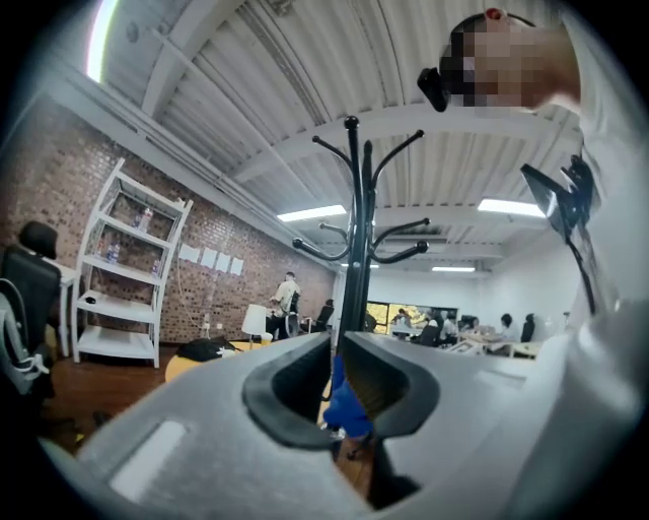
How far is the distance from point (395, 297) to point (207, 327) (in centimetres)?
470.8

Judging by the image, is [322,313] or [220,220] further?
[322,313]

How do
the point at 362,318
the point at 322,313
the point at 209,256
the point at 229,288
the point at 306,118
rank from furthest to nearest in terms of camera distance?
1. the point at 322,313
2. the point at 229,288
3. the point at 209,256
4. the point at 306,118
5. the point at 362,318

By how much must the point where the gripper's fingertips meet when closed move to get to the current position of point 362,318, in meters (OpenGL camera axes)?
(0.052, -0.050, -0.142)

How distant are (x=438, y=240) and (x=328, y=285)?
380.3cm

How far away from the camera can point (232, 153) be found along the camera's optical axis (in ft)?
5.573

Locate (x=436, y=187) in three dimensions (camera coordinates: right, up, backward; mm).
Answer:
(1486, 980, -1730)

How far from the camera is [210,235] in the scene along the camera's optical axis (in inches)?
78.43

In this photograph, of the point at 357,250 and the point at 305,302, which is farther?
the point at 305,302

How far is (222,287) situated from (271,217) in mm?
1468

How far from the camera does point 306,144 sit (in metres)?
1.306

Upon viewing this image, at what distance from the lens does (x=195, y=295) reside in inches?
69.64

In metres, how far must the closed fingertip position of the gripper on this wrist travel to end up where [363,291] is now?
0.160

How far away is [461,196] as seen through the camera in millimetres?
1723

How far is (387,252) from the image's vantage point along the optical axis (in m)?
3.700

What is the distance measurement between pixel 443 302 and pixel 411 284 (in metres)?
1.132

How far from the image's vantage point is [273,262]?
10.551 ft

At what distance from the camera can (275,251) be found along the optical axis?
327.5 cm

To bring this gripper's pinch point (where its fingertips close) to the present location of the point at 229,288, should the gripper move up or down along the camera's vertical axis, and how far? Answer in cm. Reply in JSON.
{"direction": "down", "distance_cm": 45.7}

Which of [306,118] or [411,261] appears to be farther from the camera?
[411,261]

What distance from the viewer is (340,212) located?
1.860 meters

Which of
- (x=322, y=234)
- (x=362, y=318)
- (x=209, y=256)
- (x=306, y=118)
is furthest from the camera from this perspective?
(x=322, y=234)

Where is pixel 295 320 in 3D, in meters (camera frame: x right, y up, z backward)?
(-0.540, -1.025, -2.403)

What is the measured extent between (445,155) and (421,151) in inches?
11.49

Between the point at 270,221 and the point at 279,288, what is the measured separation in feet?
4.262

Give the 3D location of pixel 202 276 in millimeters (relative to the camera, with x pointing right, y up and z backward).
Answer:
(-1866, -268, -1885)

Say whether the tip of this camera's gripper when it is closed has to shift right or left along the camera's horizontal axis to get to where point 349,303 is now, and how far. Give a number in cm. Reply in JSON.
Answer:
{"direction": "right", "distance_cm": 2.8}
